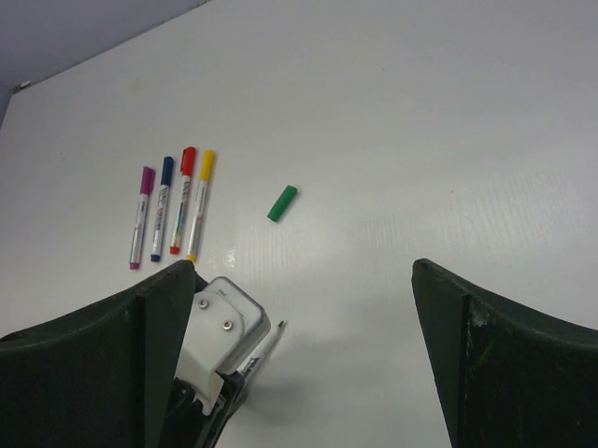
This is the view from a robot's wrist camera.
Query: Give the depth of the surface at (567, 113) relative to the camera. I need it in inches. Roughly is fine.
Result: The camera is 12 inches from the surface at (567, 113).
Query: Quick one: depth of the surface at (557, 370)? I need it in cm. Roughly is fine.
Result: Depth: 6 centimeters.
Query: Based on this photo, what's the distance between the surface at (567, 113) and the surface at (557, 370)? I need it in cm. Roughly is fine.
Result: Roughly 32 centimeters in a straight line.
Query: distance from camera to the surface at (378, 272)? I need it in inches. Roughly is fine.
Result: Roughly 13 inches from the viewpoint.
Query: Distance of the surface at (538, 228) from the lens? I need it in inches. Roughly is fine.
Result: Around 11 inches.
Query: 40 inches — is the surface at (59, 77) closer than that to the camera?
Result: yep
